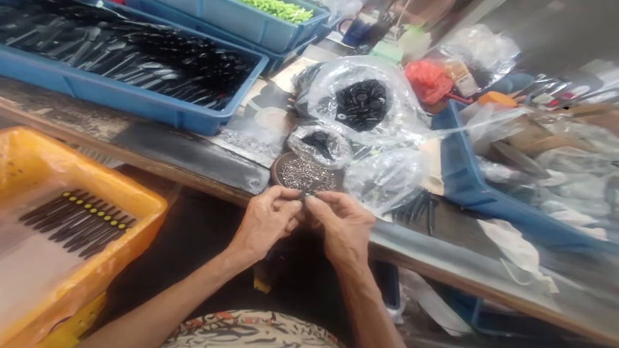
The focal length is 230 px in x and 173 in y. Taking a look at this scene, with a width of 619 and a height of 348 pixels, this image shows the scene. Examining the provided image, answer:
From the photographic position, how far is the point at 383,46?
71.6 cm

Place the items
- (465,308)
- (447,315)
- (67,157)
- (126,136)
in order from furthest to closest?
(447,315) → (465,308) → (67,157) → (126,136)

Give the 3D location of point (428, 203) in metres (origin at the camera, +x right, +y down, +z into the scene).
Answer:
(0.206, 0.069, 0.473)

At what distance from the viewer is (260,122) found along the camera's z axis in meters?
0.417

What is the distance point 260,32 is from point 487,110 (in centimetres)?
48.8

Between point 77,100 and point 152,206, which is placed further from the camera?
point 152,206

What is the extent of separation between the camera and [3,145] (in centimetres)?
32.2

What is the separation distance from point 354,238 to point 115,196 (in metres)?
0.441

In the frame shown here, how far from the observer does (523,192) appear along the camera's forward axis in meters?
0.504

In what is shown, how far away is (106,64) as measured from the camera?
0.860 ft

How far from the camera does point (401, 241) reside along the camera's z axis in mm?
380

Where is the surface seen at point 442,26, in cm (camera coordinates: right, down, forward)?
(245.0, -368.5, 467.8)

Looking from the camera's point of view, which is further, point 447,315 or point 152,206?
point 447,315

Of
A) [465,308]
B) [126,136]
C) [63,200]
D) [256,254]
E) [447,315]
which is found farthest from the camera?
[447,315]

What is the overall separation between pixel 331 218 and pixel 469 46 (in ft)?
3.305

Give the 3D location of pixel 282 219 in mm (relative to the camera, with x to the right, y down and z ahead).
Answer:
(-30, 65, 259)

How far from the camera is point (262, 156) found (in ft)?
1.206

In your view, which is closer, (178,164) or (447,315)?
(178,164)

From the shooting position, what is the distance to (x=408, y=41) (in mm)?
1041

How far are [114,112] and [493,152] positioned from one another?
700 millimetres

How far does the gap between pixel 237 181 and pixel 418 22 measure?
7.149ft

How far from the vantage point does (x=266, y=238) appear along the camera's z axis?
244mm

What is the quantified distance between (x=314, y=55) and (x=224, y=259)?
32.79 inches
